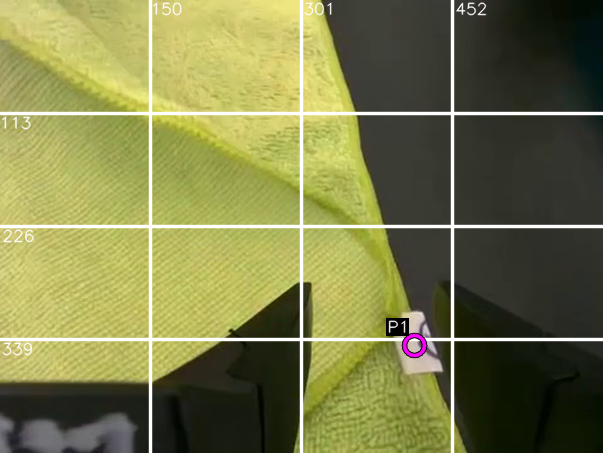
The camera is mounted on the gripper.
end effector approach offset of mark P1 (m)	0.02
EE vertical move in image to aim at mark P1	down
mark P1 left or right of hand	right
